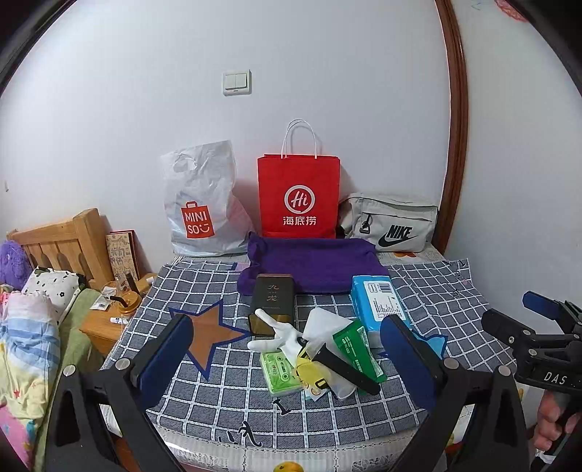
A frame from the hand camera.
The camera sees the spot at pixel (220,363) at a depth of 339 millimeters.
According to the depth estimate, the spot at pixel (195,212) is 537 millimeters from the camera.
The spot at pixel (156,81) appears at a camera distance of 496 millimeters.
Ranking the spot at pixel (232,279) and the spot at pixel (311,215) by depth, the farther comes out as the spot at pixel (311,215).
